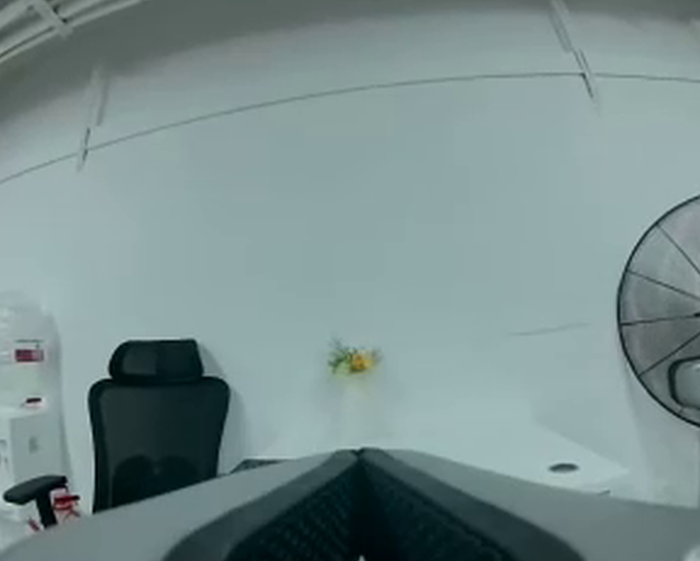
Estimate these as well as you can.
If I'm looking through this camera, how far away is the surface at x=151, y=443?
1.126 metres
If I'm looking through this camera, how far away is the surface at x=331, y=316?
1.304 metres
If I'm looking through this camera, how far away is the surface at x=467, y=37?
1.461 metres
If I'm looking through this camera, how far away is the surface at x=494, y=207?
1.307 metres
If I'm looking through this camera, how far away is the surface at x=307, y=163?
1.423 metres
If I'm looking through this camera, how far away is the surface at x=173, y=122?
1.551 metres
